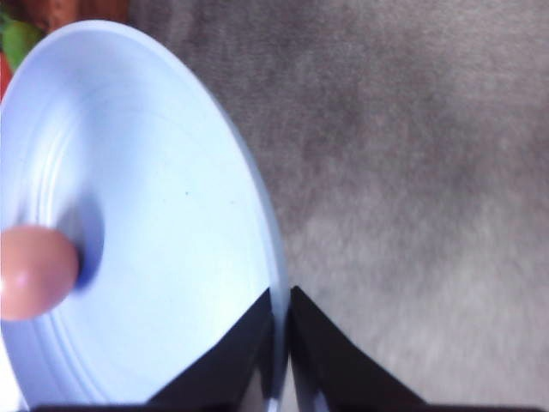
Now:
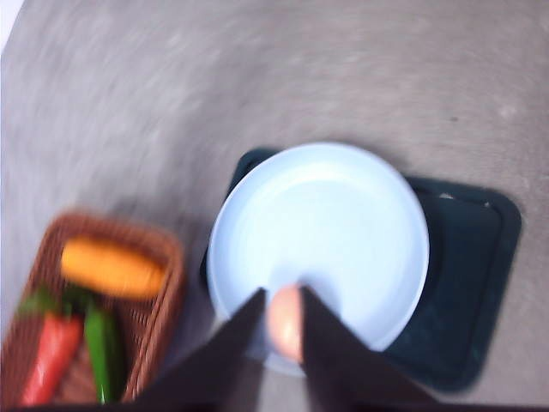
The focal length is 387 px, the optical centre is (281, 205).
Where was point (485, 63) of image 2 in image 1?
out of view
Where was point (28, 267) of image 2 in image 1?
out of view
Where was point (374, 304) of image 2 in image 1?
out of view
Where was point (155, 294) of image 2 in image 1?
out of view
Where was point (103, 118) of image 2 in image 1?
out of view
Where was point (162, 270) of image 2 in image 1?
out of view
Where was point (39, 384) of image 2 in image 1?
out of view
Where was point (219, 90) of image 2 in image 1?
out of view
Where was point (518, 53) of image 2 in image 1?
out of view
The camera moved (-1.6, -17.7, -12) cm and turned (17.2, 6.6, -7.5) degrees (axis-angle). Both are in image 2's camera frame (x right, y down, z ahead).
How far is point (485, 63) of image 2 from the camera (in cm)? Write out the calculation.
Match in image 1: out of view, so can't triangulate
Estimated depth ~ 35.1 cm
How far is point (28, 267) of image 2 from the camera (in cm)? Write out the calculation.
Match in image 1: out of view, so can't triangulate
Estimated depth ~ 51.0 cm
